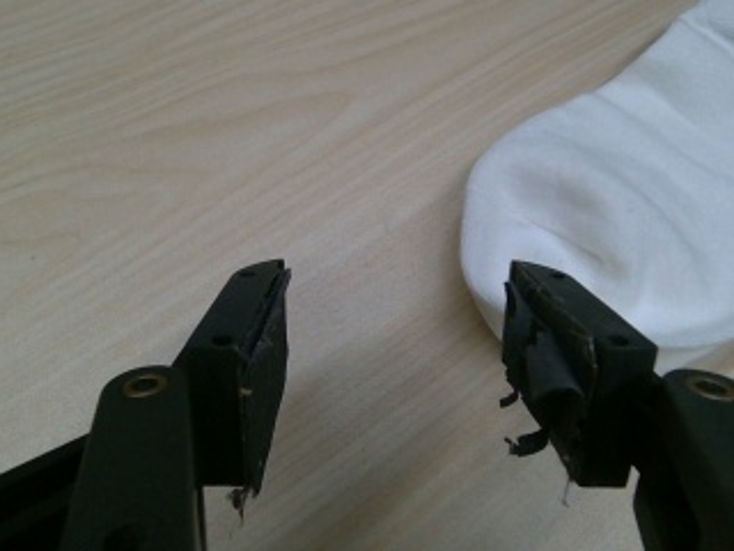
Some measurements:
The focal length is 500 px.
**Question:** Distance to the surface at (125, 177) exceeds distance to the surface at (664, 359) by how much?
**Answer:** 3.1 cm

**Question:** How far is the surface at (517, 520) from where the picture was taken?
**Answer:** 10.9 cm

**Question:** If I'm looking through this camera, how far away is the surface at (138, 161)?
**Answer:** 14.8 cm

**Question:** Compute the depth of the surface at (248, 92) in camera coordinates.
**Answer:** 16.6 cm

